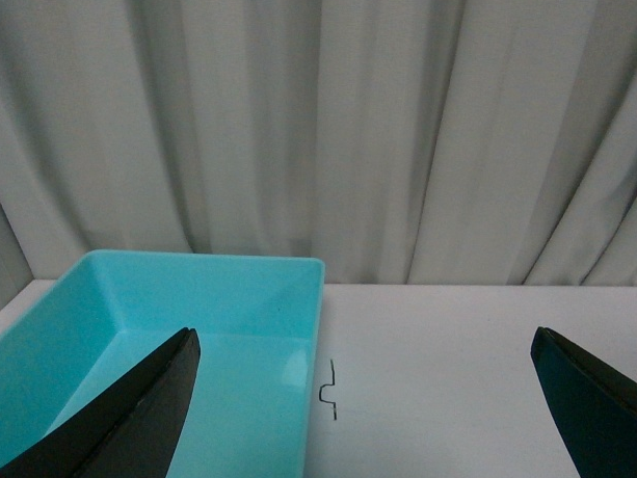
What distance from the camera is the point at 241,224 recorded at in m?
0.490

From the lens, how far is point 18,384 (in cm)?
33.3

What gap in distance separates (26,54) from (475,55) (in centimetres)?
42.8

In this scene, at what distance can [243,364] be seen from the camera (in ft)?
1.396

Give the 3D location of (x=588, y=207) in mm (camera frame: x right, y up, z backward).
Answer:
(314, 37, -476)

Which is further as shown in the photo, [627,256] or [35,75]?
[627,256]

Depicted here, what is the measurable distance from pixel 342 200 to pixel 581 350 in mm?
397

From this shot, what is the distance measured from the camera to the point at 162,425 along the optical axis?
0.082 m

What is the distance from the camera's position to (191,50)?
0.387m

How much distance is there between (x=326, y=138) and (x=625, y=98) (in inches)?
11.70

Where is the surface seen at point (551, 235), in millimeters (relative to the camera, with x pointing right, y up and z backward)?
(289, 4, -510)

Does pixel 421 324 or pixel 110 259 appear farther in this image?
pixel 421 324

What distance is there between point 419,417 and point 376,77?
32.2cm

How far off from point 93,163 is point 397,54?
34.4 centimetres

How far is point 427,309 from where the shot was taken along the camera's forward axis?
512 millimetres

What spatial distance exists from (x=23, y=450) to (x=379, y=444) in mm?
292

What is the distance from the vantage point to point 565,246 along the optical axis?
511 millimetres

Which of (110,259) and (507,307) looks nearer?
(110,259)

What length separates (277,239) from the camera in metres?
0.512

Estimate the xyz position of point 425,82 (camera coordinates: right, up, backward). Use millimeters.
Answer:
(107, 156, -413)

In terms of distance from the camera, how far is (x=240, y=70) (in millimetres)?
390
